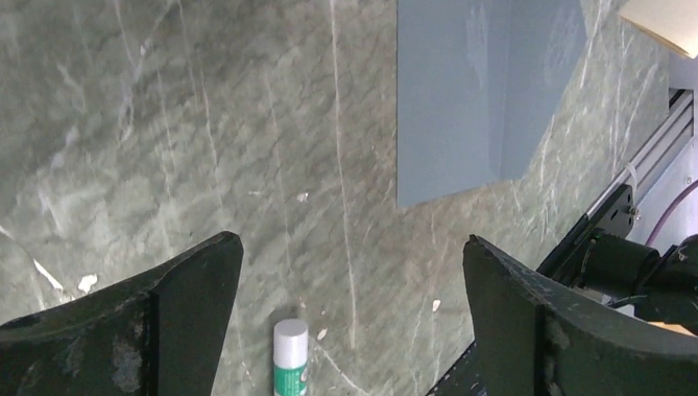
Camera-to-point x=333, y=219 range?
(A) 28 cm (B) 52 cm
(A)
Estimate how far from the lens the desk near x=137, y=92 is.
(A) 20 cm (B) 53 cm (C) 33 cm
(A)
Depth estimate for the envelope near x=471, y=61, please.
(A) 9 cm (B) 17 cm (C) 31 cm (D) 59 cm
(C)
Of point x=656, y=142 and point x=58, y=167, which sits deeper in the scene?
(A) point x=656, y=142 (B) point x=58, y=167
(A)
How big is the depth gap between point x=323, y=218 and point x=58, y=13?
(A) 10 cm (B) 5 cm (C) 18 cm
(A)
If you measured from the camera, would point x=588, y=324 or point x=561, y=155 be closer?
(A) point x=561, y=155 (B) point x=588, y=324
(B)
